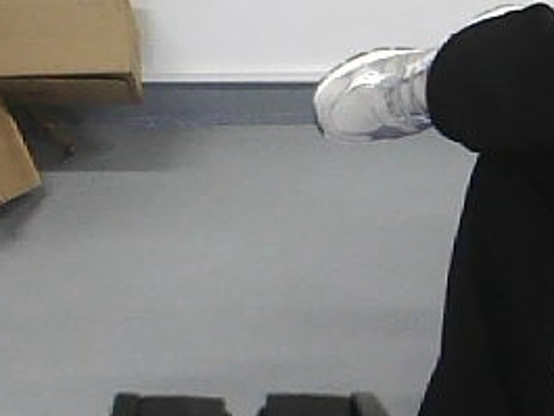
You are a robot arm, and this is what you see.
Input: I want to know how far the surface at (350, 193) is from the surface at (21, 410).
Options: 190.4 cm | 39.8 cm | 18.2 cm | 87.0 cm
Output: 87.0 cm
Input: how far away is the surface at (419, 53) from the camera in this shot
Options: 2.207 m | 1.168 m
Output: 1.168 m
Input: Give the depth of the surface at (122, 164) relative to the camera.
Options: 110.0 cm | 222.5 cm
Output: 222.5 cm
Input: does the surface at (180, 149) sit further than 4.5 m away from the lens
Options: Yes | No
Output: No
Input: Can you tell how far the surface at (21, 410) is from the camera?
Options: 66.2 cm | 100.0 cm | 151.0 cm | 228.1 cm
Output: 151.0 cm
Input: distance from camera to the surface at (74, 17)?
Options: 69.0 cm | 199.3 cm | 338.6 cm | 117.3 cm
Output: 199.3 cm
